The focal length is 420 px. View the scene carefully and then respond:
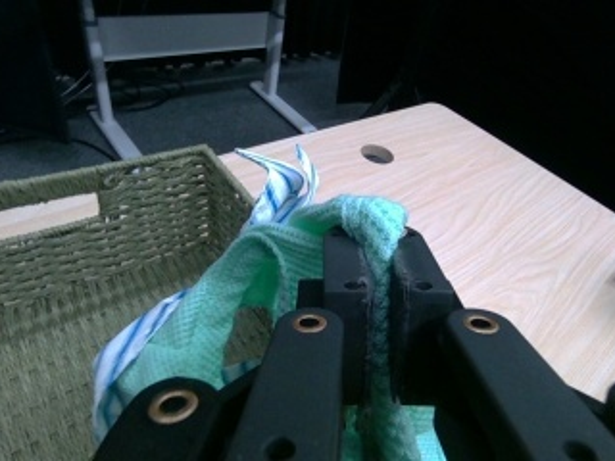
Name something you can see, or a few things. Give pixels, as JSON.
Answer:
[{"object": "striped cloth", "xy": [285, 189]}]

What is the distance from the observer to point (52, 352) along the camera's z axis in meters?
0.321

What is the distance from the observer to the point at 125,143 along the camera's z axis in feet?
5.202

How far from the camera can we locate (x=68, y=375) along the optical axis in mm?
310

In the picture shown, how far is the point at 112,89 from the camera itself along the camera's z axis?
1.893 m

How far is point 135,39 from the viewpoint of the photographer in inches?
62.64

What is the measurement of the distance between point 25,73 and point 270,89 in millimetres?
1033

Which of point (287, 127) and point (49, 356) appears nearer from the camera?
point (49, 356)

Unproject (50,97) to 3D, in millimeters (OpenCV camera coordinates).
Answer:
(-749, -392, 1261)

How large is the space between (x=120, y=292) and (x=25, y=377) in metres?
0.088

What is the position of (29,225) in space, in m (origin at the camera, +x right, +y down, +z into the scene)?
(-0.263, -0.005, 0.410)

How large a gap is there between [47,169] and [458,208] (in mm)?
1444

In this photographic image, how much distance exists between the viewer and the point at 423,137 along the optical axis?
66.9cm

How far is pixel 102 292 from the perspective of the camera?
0.363 meters

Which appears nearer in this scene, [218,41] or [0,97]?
[0,97]

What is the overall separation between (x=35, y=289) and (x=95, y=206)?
12.1cm

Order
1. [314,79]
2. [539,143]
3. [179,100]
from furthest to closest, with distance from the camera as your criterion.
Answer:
[314,79] > [179,100] > [539,143]

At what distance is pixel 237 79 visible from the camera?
7.118ft
